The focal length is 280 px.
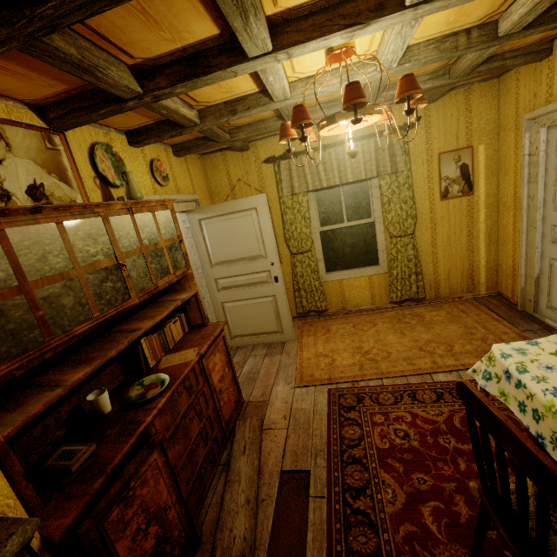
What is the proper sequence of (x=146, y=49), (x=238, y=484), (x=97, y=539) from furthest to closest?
(x=238, y=484) > (x=146, y=49) > (x=97, y=539)

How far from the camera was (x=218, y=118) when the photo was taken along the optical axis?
2.53 m

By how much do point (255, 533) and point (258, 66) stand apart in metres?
2.95

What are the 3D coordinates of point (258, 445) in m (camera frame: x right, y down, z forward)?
(-0.17, 1.44, 2.40)

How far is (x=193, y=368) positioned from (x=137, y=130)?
90.3 inches

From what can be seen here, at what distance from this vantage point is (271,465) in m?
2.24

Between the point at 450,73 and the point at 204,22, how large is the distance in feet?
8.72

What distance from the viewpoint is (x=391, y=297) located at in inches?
173

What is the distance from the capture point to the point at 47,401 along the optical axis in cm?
125

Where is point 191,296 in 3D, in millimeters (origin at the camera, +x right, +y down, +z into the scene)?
(-807, 165, 2568)

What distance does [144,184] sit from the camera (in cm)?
289

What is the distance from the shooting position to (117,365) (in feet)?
6.82

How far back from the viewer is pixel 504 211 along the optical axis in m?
3.76

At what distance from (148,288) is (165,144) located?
224 cm

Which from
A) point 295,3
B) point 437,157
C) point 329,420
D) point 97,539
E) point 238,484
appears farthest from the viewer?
point 437,157

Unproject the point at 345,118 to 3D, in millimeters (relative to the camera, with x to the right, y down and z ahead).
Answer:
(443, -1062, 1853)

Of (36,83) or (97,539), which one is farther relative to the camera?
(36,83)

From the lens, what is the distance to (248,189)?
4367 millimetres

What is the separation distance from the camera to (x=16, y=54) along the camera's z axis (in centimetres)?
136

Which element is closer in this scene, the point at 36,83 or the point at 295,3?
the point at 295,3

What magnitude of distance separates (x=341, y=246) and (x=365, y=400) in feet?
8.12

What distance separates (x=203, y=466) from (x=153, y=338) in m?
1.06
